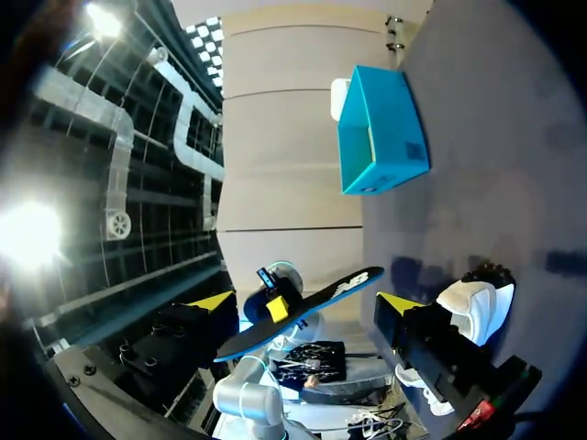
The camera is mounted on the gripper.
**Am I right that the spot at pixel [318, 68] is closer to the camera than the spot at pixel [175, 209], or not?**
Yep.

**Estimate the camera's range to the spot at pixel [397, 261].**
0.56 meters.

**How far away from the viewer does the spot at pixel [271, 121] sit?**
1.71 meters.

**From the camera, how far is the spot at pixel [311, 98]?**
1.63 meters.

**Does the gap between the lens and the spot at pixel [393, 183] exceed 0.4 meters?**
Yep.

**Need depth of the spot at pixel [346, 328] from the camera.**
2.02 meters.

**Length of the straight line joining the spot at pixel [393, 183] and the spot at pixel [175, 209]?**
5.21 meters.

